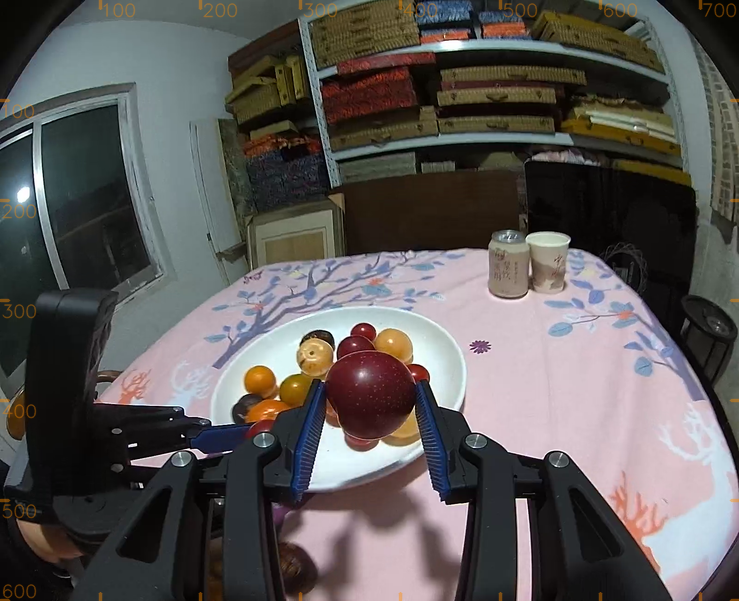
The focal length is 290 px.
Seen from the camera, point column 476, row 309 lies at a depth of 385 millimetres.
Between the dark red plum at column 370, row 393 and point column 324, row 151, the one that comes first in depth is the dark red plum at column 370, row 393.
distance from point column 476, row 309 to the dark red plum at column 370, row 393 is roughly 319 millimetres
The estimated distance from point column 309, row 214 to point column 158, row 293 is 887 millimetres.
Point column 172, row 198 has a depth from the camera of 1118 millimetres.
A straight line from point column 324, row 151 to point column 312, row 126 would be 546 millimetres long.
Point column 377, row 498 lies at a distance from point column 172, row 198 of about 1582 millimetres.
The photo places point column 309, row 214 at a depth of 1374 millimetres.
